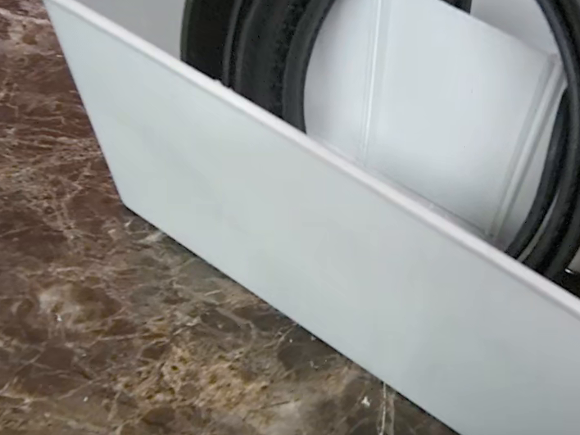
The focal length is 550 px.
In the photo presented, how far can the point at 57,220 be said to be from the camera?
22.9 cm

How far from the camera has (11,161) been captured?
0.249 meters

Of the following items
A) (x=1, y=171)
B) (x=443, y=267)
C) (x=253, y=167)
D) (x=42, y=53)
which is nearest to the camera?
(x=443, y=267)

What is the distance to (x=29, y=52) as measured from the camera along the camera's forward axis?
0.294 m

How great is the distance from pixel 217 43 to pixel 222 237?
5.6 cm

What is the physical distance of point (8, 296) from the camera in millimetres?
209

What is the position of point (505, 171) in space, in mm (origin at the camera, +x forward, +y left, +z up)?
(198, -82, 16)

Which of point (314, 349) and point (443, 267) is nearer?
point (443, 267)

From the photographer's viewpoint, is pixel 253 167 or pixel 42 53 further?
pixel 42 53

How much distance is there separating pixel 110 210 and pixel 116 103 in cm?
6.0

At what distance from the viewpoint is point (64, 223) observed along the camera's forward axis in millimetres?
228

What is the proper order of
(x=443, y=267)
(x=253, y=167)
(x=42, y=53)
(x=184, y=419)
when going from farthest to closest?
(x=42, y=53) → (x=184, y=419) → (x=253, y=167) → (x=443, y=267)

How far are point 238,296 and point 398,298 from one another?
0.077 metres

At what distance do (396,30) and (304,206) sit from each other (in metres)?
0.089

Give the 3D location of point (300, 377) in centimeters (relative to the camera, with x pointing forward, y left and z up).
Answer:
(18.4, -0.5, -5.0)

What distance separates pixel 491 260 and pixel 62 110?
0.213 meters

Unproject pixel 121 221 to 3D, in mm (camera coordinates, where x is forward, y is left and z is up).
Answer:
(228, 59, -3)

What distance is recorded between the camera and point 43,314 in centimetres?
20.4

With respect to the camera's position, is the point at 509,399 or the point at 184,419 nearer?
the point at 509,399

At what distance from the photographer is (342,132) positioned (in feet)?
0.779

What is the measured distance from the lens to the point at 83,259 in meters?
0.218

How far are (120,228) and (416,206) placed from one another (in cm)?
13.8

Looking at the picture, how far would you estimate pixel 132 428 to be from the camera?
0.177 m
